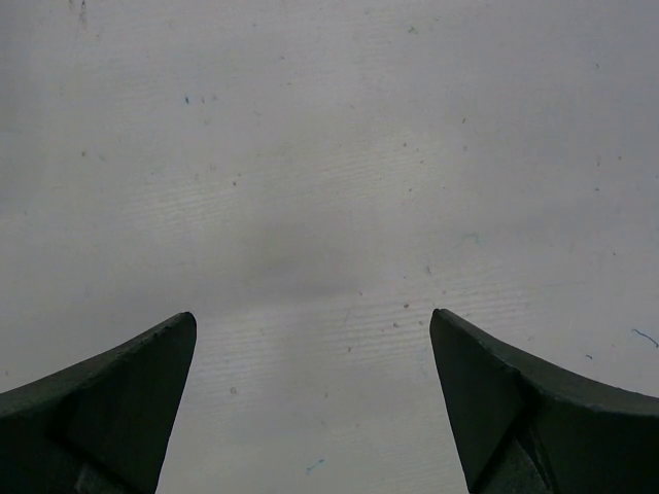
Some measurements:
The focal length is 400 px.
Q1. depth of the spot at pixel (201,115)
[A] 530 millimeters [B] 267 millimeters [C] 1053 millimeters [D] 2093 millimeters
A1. [B] 267 millimeters

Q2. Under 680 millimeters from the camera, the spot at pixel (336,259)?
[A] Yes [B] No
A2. [A] Yes

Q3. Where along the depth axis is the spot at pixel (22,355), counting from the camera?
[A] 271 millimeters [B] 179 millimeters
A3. [A] 271 millimeters

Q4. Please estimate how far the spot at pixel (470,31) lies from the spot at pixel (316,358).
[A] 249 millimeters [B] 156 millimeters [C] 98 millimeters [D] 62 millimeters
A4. [A] 249 millimeters

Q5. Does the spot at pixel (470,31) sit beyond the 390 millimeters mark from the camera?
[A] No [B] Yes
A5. [A] No

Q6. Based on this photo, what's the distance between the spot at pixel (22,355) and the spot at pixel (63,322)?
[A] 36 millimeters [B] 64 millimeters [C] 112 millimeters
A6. [A] 36 millimeters

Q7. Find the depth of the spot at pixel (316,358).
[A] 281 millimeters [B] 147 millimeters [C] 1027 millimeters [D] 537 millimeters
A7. [A] 281 millimeters

